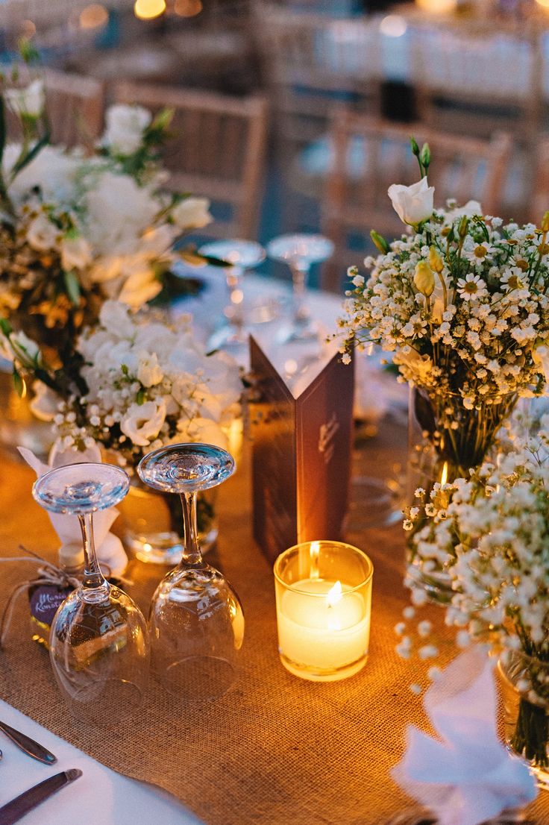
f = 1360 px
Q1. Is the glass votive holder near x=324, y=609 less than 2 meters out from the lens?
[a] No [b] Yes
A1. b

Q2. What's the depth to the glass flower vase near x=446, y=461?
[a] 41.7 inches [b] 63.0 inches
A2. a

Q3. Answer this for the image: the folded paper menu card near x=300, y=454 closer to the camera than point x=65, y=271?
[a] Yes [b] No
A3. a

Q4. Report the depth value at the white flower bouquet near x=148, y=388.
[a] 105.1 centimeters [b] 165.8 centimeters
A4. a

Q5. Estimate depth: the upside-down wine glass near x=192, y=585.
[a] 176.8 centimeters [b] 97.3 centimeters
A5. b

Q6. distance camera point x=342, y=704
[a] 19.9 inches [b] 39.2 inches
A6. b

